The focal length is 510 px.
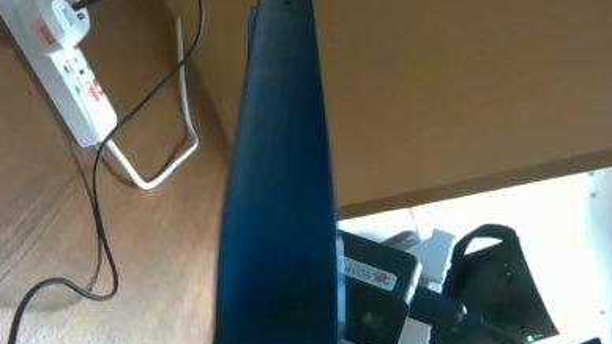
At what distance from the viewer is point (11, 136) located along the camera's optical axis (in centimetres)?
44.8

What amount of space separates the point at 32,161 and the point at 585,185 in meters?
2.787

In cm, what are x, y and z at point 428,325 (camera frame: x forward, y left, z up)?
(22.0, -5.2, -6.6)

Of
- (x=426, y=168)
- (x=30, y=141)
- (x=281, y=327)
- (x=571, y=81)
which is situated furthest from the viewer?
(x=426, y=168)

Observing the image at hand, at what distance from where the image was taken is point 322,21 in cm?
86.2

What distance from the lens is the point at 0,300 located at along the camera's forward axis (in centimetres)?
38.9

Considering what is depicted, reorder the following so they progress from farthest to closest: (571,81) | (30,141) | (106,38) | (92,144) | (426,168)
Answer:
(426,168) → (571,81) → (106,38) → (92,144) → (30,141)

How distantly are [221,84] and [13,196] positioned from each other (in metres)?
0.562

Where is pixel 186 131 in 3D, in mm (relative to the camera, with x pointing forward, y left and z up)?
(813, 190, 64)

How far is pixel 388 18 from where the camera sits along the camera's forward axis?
0.844 m

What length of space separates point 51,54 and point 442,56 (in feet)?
2.001

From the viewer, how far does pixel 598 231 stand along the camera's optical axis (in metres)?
2.772

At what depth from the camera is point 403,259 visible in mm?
202

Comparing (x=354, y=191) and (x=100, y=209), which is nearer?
(x=100, y=209)

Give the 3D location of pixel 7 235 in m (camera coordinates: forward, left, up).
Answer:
(0.412, 0.247, -0.053)

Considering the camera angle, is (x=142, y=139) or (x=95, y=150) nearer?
(x=95, y=150)

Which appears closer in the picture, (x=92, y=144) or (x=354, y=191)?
(x=92, y=144)

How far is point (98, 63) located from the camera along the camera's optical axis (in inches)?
24.38

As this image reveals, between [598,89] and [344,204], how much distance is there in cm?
49.1

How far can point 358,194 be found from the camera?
3.383ft

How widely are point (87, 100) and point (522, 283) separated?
451mm

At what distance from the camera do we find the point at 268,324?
0.062 m

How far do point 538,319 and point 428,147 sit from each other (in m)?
0.710
